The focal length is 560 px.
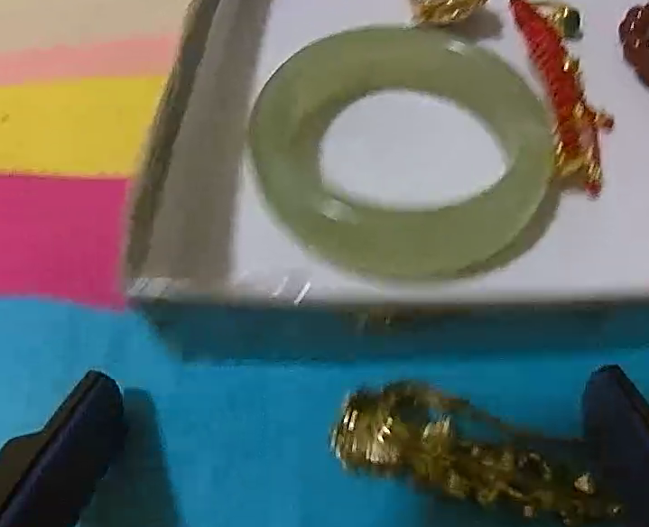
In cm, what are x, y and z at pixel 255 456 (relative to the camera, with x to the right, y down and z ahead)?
(-1.5, 4.1, 11.2)

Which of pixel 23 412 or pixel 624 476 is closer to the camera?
pixel 624 476

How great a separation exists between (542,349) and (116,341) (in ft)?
0.33

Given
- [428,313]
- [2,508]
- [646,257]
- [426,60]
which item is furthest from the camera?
[426,60]

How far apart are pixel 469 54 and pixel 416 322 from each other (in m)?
0.09

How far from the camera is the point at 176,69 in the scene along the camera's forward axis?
0.428 feet

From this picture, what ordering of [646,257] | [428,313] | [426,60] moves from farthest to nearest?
[426,60] > [646,257] > [428,313]

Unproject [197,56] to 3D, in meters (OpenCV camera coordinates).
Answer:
(-0.036, -0.056, 0.142)

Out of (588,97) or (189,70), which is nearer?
(189,70)

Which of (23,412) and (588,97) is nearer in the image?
(23,412)

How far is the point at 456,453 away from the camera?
0.338ft

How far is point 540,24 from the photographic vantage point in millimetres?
136

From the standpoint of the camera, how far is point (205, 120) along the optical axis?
0.14 m

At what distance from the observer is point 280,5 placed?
0.20 metres

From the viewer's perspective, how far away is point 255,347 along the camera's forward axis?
117mm

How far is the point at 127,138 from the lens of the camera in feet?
0.54

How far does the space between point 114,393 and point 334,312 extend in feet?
0.17

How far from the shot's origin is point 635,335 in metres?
0.11

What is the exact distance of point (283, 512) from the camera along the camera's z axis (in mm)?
106

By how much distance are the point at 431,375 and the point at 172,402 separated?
0.06 m

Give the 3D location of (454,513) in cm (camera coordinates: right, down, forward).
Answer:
(2.6, 5.2, 10.3)

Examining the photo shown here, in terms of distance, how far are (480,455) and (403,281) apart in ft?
0.15

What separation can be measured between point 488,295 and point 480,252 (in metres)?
0.03
